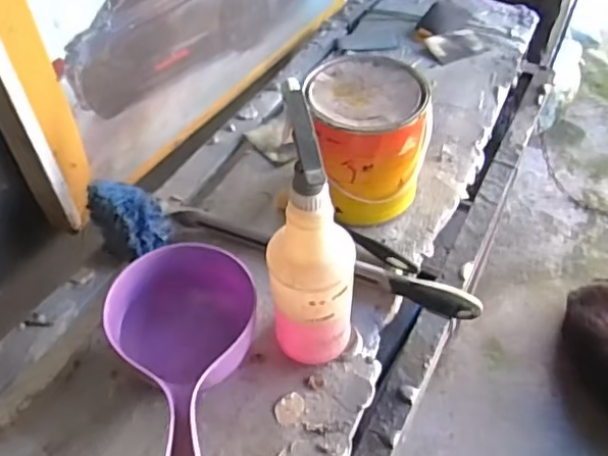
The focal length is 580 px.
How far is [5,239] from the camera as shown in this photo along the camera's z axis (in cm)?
77.6

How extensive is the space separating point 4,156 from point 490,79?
0.777m

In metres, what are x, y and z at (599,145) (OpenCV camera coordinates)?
(1.142, -0.320, 2.225)

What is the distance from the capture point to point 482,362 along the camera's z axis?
165.5 centimetres

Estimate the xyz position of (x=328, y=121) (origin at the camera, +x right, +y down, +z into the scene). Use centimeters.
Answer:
(2.9, -12.3, 67.1)

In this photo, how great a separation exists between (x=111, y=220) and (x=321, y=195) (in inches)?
13.60

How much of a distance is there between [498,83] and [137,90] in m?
0.611

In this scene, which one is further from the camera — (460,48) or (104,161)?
(460,48)

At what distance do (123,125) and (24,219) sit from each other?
0.185m

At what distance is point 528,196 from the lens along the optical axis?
6.960 feet

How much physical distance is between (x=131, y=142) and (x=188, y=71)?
0.469ft

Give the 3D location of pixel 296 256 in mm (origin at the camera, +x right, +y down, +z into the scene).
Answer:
(-7, 25, 516)

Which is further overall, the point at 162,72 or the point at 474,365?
the point at 474,365

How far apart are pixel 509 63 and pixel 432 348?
0.613 meters

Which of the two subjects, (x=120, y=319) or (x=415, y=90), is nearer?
(x=120, y=319)

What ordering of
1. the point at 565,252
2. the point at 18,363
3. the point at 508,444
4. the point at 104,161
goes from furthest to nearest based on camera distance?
the point at 565,252
the point at 508,444
the point at 104,161
the point at 18,363

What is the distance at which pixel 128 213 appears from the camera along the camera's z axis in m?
0.713

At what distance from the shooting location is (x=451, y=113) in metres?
0.945

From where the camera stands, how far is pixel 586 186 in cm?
215.2

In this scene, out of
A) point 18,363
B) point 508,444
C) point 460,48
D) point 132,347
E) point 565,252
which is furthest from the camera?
point 565,252

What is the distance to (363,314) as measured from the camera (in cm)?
69.1

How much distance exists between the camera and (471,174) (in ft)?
2.815

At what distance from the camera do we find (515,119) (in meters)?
0.987
